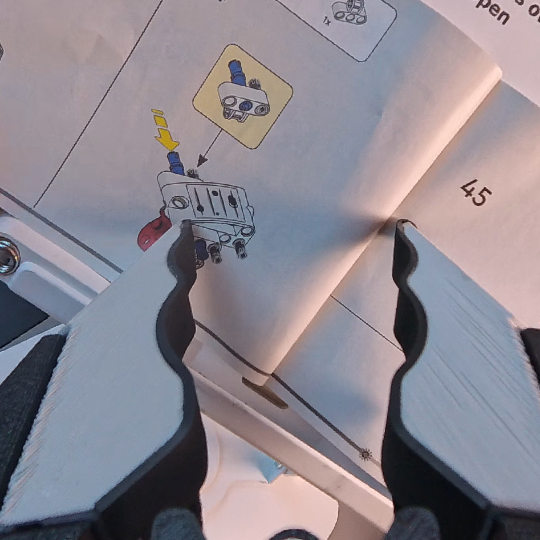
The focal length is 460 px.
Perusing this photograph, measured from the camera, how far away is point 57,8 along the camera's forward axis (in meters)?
0.141

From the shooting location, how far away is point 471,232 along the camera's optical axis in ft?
0.461

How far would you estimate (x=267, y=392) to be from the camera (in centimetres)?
15.4

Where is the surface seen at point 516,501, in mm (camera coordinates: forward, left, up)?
(60, -34, -32)

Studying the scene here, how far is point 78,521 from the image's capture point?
0.062 m

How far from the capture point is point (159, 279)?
10.7cm

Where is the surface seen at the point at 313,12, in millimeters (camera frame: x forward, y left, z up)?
(134, -13, 75)

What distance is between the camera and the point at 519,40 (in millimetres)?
131

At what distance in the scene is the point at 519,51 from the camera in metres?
0.132

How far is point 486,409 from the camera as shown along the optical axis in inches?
2.87

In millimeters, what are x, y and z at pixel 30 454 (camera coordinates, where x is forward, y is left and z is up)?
(70, 35, -27)

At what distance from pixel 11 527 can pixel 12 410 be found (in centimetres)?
2.1

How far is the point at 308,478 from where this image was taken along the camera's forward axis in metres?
0.150
